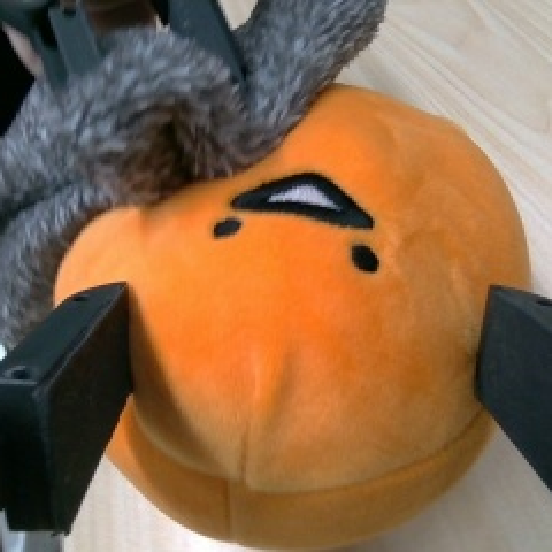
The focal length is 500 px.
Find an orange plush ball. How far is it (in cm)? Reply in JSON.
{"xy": [286, 334], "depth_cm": 8.9}
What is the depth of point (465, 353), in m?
0.093
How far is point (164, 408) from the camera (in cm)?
8.7
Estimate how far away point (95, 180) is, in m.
0.116
